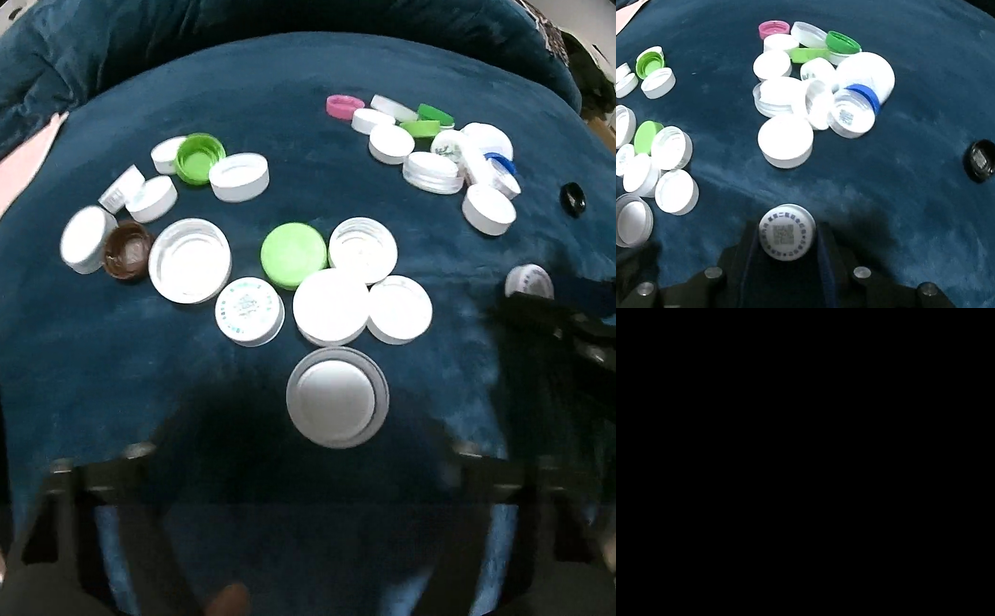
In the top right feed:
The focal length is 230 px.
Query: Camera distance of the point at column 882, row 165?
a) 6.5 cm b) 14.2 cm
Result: b
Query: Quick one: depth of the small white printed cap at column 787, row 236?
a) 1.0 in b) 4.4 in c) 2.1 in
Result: b
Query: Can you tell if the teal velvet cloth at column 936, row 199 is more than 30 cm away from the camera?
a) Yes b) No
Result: b
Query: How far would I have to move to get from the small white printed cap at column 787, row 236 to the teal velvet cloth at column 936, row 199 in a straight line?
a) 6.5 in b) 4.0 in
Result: b
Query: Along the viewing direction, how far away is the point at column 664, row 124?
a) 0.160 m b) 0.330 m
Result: a
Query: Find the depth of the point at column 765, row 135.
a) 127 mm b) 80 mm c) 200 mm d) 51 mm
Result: a
